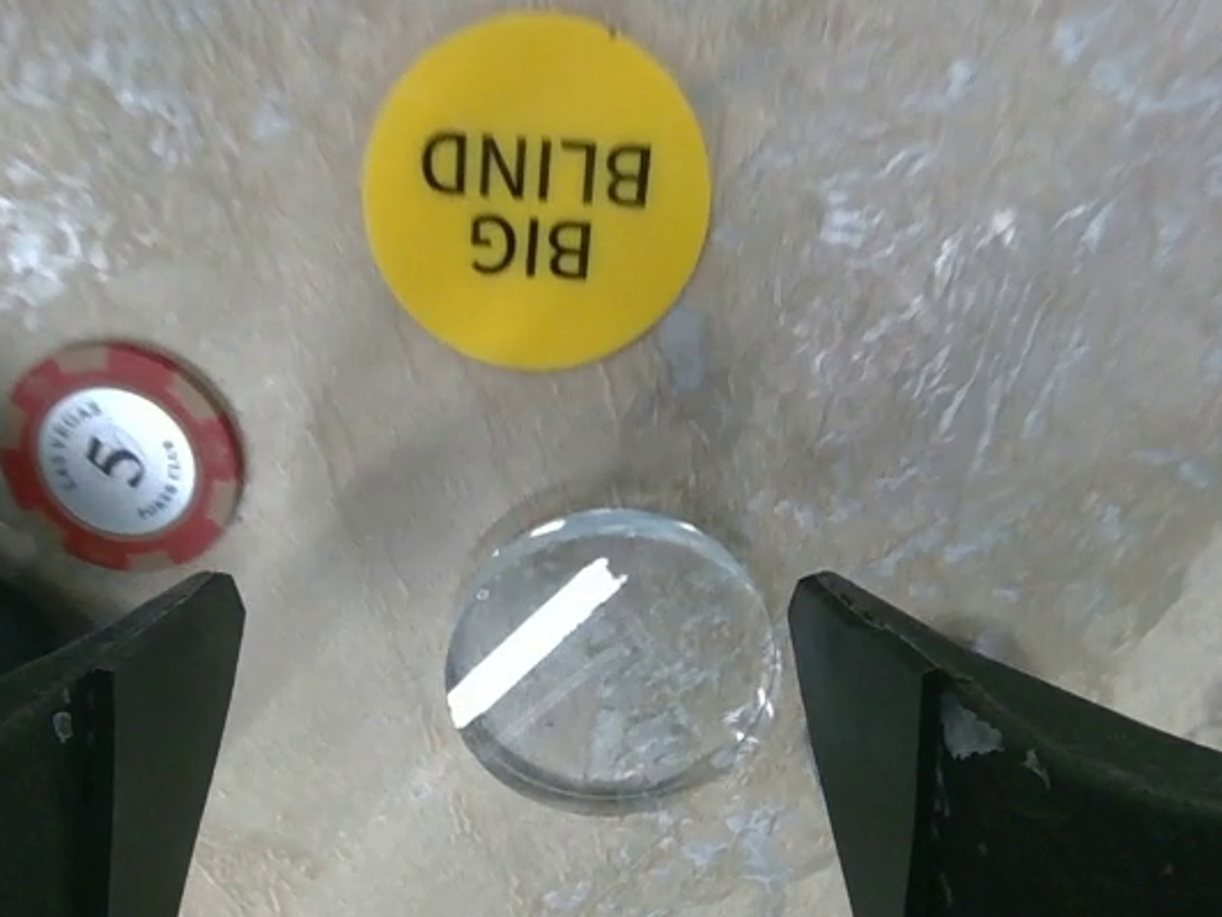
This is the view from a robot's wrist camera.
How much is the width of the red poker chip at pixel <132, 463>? 1.6 inches
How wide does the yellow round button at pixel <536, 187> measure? 2.0 inches
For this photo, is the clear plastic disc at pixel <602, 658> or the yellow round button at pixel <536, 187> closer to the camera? the yellow round button
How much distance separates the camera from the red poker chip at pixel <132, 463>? 6.5 inches
